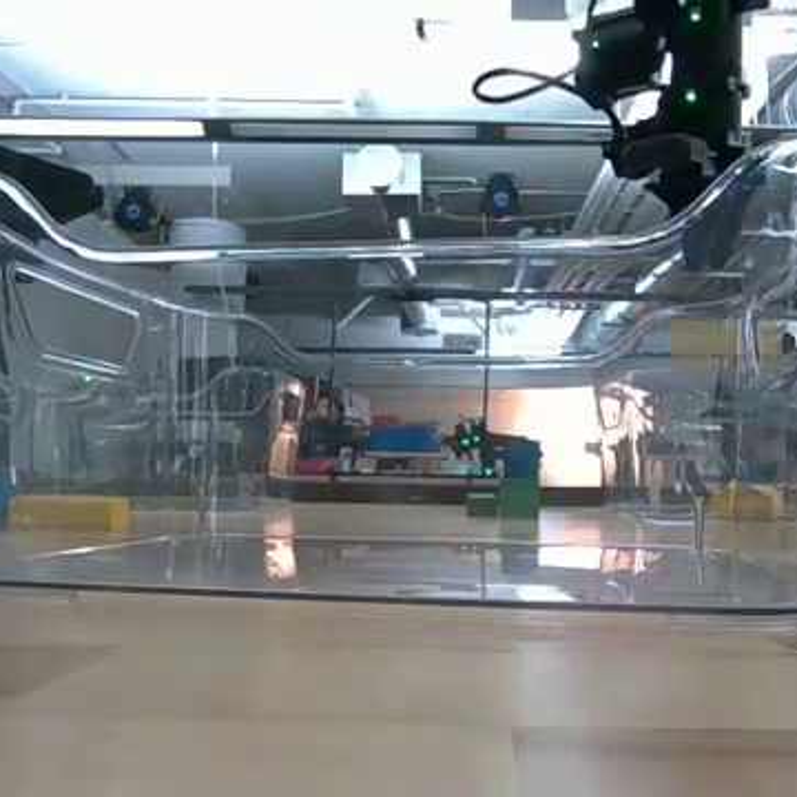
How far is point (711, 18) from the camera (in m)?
0.555
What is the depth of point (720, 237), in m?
0.620
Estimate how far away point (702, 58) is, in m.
0.560
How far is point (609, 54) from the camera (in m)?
0.599
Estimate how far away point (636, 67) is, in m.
0.595
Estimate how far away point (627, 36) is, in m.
0.589
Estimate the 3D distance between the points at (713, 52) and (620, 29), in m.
0.081
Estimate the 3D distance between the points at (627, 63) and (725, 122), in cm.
9.7
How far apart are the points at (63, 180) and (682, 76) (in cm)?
45.3
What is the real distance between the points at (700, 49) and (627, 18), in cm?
7.7
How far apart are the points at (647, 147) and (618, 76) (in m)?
0.114
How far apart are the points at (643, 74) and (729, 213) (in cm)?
13.7
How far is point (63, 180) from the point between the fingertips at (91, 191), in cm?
1.5
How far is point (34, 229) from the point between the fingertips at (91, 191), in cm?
4.1
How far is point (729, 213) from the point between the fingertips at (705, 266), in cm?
5.1
